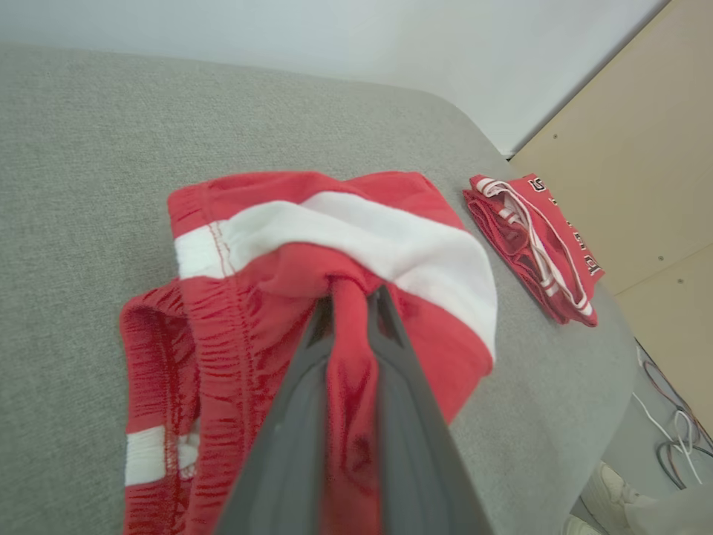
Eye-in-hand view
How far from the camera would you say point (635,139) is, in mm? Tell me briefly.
The camera is separated from point (635,139) by 975 mm.
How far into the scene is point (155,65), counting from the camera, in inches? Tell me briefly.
The camera is separated from point (155,65) by 11.3 in.
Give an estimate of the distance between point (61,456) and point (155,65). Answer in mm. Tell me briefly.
As the crow flies, point (61,456) to point (155,65) is 289 mm.
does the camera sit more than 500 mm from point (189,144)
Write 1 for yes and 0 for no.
0
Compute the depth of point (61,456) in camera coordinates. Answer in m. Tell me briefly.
Along the camera's viewing axis, point (61,456) is 0.123 m out.
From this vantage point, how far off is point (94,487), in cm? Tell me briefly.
Relative to the camera, point (94,487) sits at a depth of 12.4 cm.
